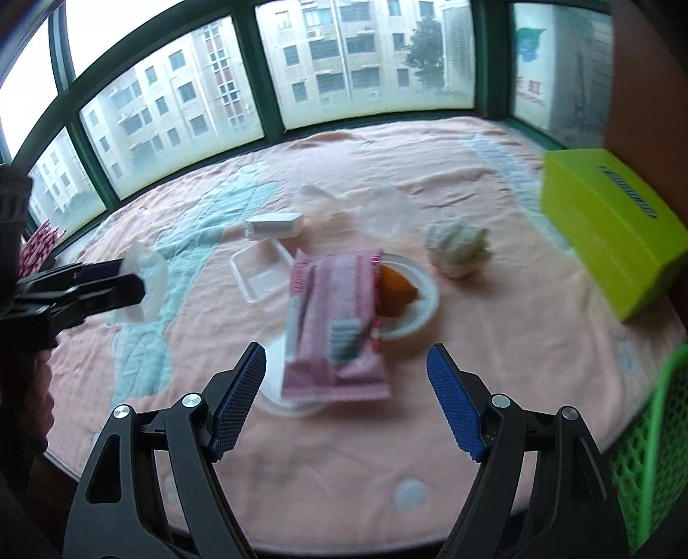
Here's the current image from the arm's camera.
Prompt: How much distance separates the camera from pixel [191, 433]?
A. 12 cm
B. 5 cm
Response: B.

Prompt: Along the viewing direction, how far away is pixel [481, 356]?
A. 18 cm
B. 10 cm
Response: A.

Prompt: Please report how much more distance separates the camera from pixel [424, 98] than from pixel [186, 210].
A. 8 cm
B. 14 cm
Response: B.

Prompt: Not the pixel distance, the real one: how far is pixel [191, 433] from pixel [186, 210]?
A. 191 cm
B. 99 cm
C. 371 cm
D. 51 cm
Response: D.

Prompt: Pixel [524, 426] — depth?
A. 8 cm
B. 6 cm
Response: B.

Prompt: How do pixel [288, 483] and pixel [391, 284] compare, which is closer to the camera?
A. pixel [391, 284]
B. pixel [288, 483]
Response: B.

